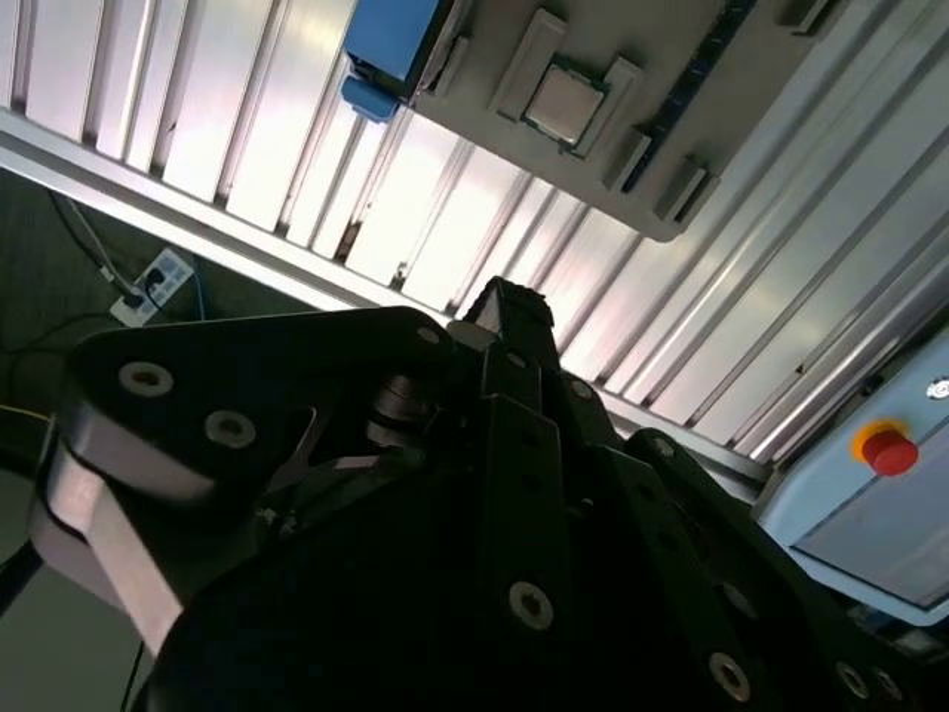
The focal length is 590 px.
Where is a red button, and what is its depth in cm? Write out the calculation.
Location: (891, 453)
Edges: (872, 436), (908, 471)
Size in pixels = √((908 - 872)² + (471 - 436)²) = 50 px
Real size ≈ 3.2 cm
Depth = focal length · real size / size in pixels = 590 · 3.2 / 50 = 37.8 cm
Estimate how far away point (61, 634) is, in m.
1.37
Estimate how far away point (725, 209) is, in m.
0.36
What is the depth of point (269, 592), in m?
0.06
